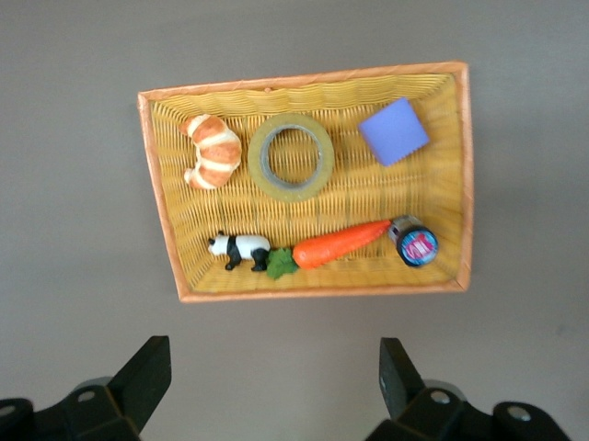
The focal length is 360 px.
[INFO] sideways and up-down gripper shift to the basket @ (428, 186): Right 0.190 m, up 0.086 m.
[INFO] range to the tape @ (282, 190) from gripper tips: 0.317 m.
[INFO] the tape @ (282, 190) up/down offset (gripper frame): Up 0.079 m.
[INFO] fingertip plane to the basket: 0.334 m.
